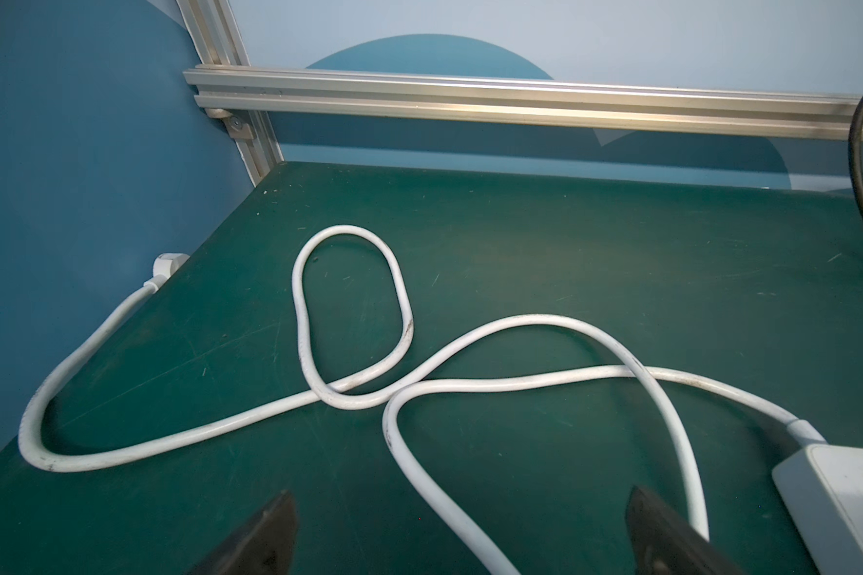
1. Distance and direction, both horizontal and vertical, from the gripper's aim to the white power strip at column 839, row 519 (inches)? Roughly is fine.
6 inches right and 1 inch down.
